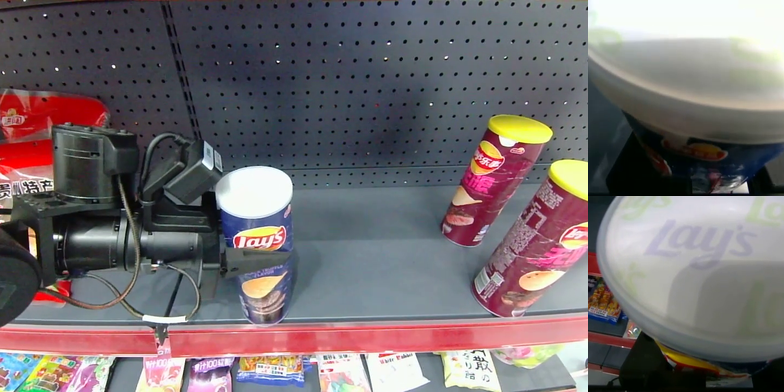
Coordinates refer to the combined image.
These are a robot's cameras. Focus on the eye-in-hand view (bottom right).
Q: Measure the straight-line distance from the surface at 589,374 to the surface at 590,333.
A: about 0.499 m
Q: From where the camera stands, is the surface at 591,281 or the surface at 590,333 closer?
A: the surface at 590,333
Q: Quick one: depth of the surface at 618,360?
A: about 0.997 m
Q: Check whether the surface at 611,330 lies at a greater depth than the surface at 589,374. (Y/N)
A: N
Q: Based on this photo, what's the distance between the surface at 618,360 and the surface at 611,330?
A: about 0.419 m
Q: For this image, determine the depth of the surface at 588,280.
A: about 0.781 m
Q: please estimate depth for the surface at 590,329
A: about 0.667 m
